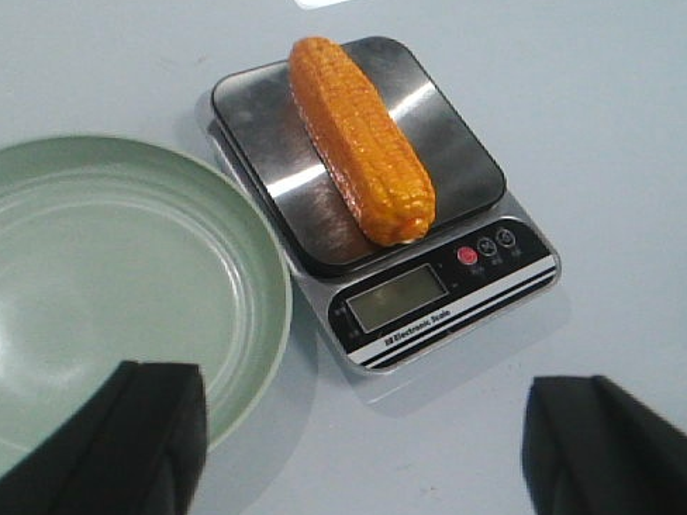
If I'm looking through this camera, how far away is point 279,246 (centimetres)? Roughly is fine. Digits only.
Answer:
36
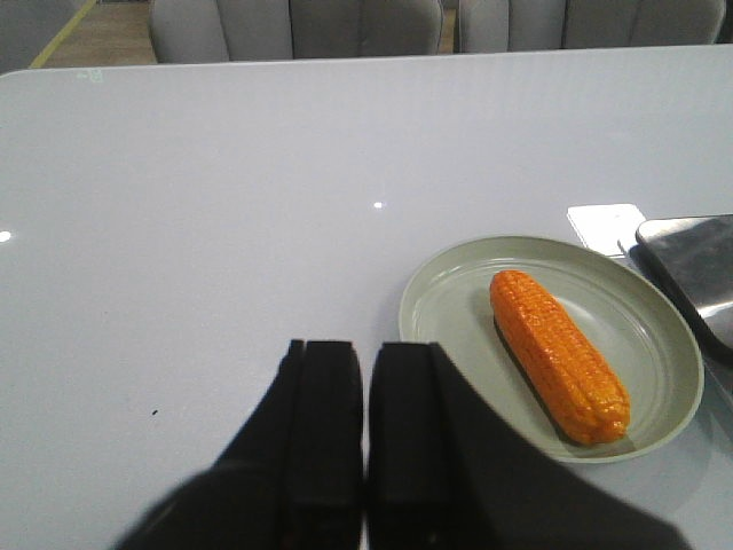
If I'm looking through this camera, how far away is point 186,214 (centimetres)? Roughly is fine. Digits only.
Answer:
52
